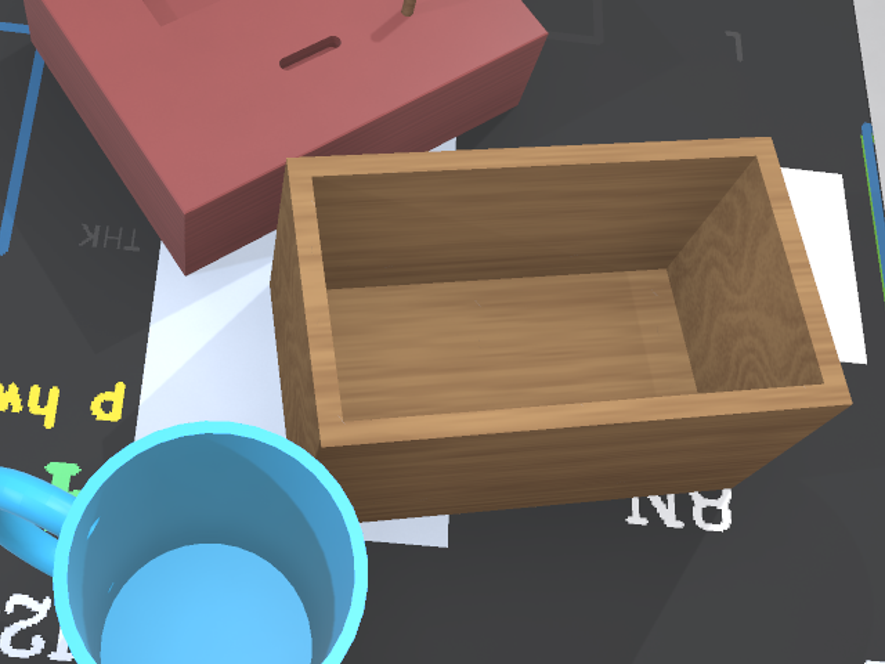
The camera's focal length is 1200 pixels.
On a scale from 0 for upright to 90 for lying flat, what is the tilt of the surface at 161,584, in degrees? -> 90
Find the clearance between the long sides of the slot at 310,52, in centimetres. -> 0.5
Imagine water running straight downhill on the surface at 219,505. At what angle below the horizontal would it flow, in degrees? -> 90
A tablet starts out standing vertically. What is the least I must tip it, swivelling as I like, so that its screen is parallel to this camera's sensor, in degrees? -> 64
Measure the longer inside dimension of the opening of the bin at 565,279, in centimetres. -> 13.4
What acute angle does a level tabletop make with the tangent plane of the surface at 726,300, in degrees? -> 90
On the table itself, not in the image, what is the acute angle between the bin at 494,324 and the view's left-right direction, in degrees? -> 9
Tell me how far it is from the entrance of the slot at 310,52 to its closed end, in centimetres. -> 0.6
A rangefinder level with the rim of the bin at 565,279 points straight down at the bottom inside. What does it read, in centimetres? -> 7.5
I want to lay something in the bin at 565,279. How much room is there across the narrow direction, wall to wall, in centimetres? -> 7.3
